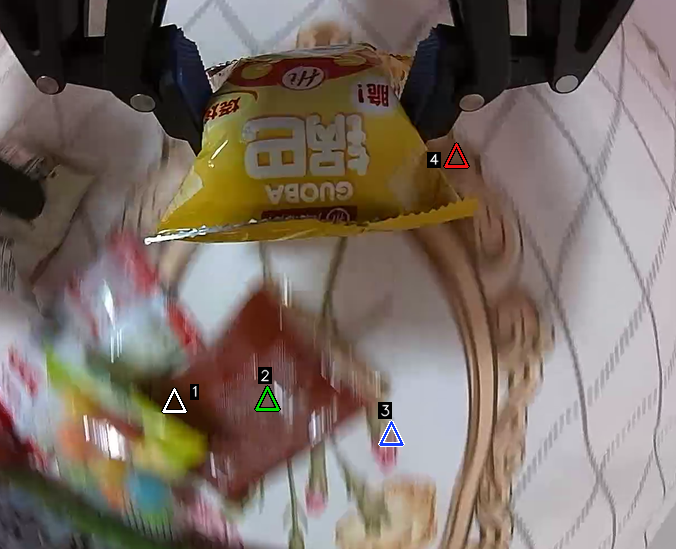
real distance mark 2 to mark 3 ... 4 centimetres
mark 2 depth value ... 10 centimetres
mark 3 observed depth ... 10 centimetres
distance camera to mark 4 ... 11 centimetres
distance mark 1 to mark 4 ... 13 centimetres
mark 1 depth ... 10 centimetres
